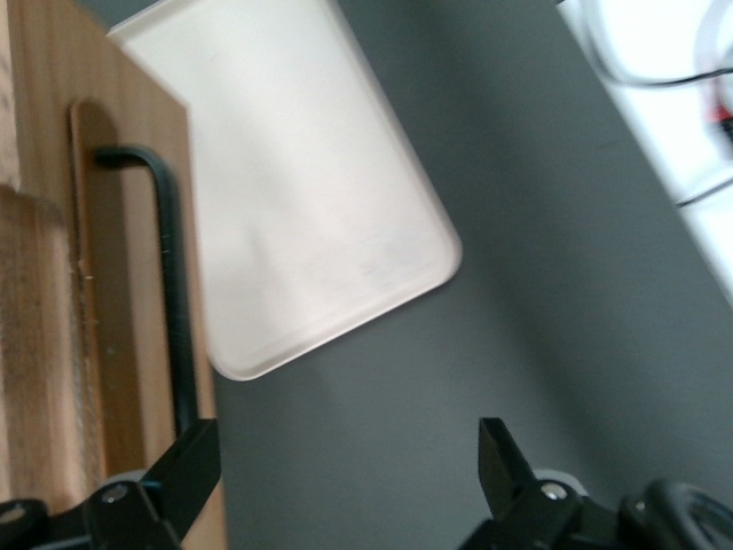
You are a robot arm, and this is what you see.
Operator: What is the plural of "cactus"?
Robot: Cacti or cactuses
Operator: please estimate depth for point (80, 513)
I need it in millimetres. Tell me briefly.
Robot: I'd estimate 98 mm.
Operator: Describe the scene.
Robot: A pale, rounded-corner tray lies on a dark grey surface beside a wooden piece with a black handle. Black gripper fingers reach in from the bottom edge. Some cables show against a bright white area at the upper right.
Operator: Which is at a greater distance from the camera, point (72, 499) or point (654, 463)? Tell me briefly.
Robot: Point (654, 463) is the more distant one.
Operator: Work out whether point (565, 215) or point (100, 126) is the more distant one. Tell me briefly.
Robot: Farther: point (565, 215)
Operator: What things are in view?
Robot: Wooden piece with a handle, pale tray, gripper fingers, cables
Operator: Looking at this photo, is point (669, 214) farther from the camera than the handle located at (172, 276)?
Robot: Yep.
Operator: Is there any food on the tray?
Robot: No, there is no food on the tray.
